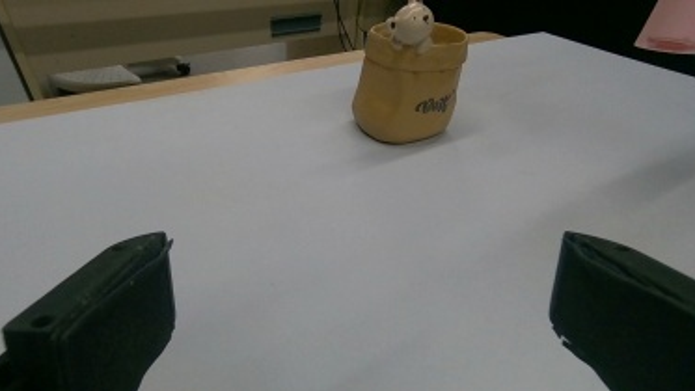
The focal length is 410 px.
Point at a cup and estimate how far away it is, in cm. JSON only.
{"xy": [410, 82], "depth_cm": 29.7}
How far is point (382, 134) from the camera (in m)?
0.32
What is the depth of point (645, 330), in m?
0.07
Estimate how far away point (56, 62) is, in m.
1.20
